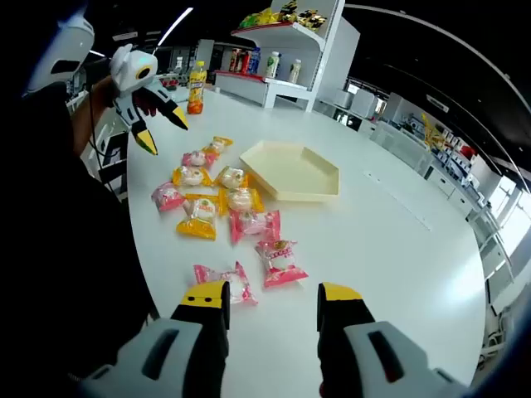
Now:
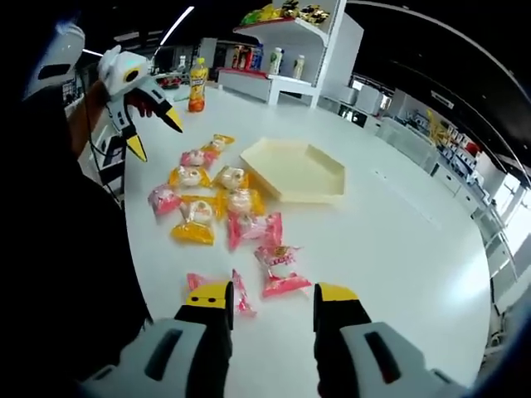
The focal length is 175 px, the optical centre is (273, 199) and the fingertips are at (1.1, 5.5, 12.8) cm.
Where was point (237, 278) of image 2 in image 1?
[240, 269]
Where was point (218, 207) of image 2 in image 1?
[220, 205]
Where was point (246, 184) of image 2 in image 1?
[246, 184]
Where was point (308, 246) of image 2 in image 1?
[303, 241]
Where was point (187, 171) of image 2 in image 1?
[190, 170]
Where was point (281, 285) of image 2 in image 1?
[281, 276]
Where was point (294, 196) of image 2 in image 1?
[291, 195]
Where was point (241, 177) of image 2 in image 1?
[240, 177]
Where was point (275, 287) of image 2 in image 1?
[275, 278]
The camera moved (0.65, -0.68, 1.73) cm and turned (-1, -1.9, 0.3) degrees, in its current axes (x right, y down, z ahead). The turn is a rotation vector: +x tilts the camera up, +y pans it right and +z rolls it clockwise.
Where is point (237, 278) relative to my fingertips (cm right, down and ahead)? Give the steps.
In image 1: (240, 269)
Lens distortion: too large to triangulate
Estimated depth ≈ 15.1 cm
Right of the camera ≈ -3.4 cm
Down from the camera ≈ 7.5 cm
Offset = (right, down, depth) - fingertips = (-3.4, 7.5, 15.1) - (1.1, 5.5, 12.8) = (-4.5, 2.0, 2.3) cm
Would the fingertips close on that exact spot? no
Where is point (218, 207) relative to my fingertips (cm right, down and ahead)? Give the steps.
In image 1: (220, 205)
Lens distortion: small
Corrected for the turn = (220, 205) rotated by (1, 1.9, -0.3) degrees = (226, 202)
Parallax in x = 226 - 218 = 8 px, too small to triangulate
Estimated depth ≈ 22.6 cm
Right of the camera ≈ -7.4 cm
Down from the camera ≈ 1.0 cm
Offset = (right, down, depth) - fingertips = (-7.4, 1.0, 22.6) - (1.1, 5.5, 12.8) = (-8.5, -4.5, 9.8) cm
Would the fingertips close on that exact spot? no
